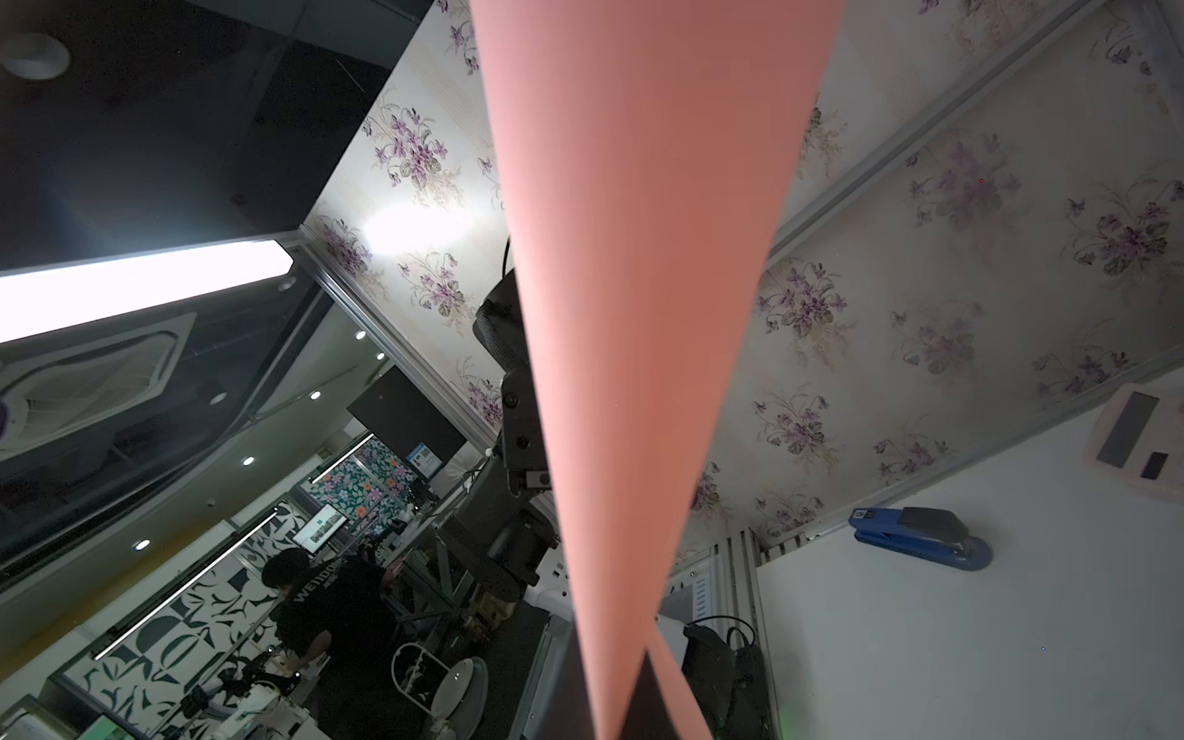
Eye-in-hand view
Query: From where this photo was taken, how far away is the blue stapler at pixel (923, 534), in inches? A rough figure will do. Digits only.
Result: 20
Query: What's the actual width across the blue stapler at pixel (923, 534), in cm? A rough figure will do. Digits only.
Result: 7
